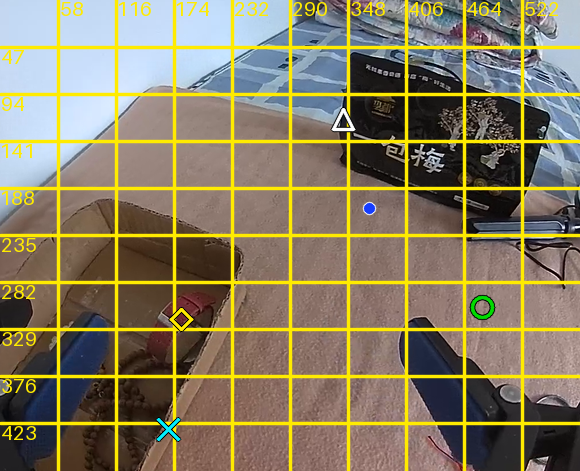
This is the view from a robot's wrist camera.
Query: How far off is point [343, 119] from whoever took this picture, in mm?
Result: 395 millimeters
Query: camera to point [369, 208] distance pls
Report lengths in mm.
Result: 395 millimeters
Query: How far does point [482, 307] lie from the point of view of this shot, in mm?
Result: 313 millimeters
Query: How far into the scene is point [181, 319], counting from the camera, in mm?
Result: 225 millimeters
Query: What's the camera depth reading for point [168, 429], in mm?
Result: 195 millimeters
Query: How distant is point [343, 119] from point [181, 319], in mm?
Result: 289 millimeters
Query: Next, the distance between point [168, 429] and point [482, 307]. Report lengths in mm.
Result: 300 millimeters
